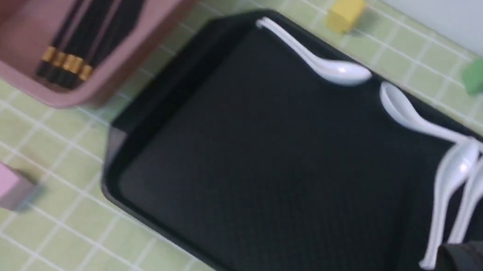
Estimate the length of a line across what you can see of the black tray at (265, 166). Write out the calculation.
True size ≈ 35.9 cm
Opposite edges: (153, 80), (422, 253)
Size in the image = √((422 - 153)² + (253 - 80)²) = 320 px
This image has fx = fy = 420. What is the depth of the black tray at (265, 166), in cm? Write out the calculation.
Depth = focal length × true size / size in the image = 420 × 35.9 / 320 = 47.1 cm
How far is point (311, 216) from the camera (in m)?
0.47
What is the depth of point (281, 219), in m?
0.47
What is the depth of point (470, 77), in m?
0.53
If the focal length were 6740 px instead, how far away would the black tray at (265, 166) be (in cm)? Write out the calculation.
Depth = focal length × true size / size in the image = 6740 × 35.9 / 320 = 756.1 cm
